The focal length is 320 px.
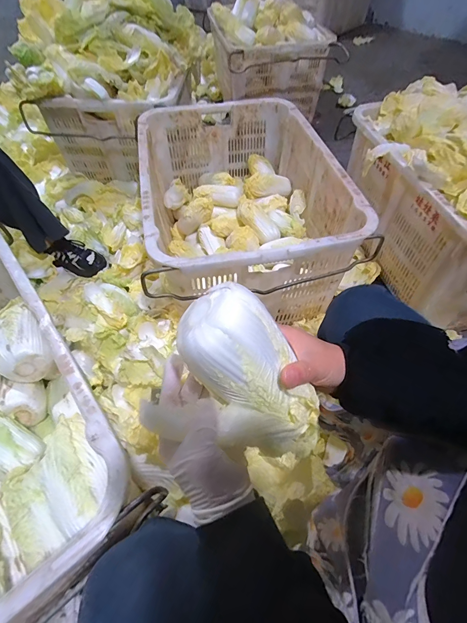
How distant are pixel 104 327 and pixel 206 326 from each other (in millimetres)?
650

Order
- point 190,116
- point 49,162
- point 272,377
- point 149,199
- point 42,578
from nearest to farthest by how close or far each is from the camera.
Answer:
point 272,377 < point 42,578 < point 149,199 < point 190,116 < point 49,162

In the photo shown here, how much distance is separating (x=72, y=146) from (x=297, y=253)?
95.9cm

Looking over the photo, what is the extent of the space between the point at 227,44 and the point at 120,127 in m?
0.71

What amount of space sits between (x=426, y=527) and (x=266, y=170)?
41.10 inches

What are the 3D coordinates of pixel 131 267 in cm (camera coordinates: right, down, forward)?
(-31.1, -13.5, 97.4)

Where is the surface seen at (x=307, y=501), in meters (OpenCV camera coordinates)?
(0.124, 0.318, 0.532)

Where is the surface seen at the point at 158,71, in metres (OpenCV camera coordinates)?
(-0.237, -0.762, 1.013)

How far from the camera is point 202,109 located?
3.220ft

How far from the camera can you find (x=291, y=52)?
1229mm

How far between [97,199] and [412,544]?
1236mm

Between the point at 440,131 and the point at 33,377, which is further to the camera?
the point at 440,131

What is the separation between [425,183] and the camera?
0.74m

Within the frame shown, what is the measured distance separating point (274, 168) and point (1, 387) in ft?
3.39

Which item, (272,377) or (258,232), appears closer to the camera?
(272,377)

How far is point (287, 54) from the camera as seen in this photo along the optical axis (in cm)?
123.5

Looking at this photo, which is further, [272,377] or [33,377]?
[33,377]

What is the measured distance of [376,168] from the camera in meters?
0.91

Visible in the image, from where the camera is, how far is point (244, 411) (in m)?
0.28

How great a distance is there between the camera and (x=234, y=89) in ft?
4.58

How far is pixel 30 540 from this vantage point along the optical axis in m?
0.45

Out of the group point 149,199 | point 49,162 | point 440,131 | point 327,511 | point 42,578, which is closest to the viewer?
point 42,578

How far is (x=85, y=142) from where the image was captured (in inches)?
42.77
